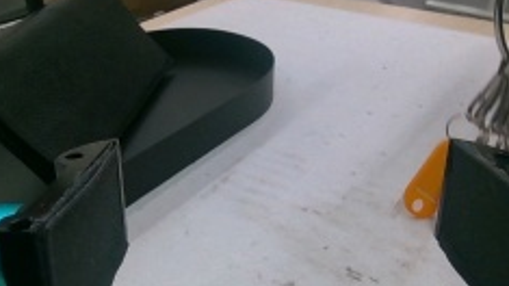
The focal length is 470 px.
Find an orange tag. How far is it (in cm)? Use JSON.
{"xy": [423, 189], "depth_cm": 25.5}
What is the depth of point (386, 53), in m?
0.46
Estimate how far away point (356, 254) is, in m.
0.23
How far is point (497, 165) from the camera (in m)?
0.09
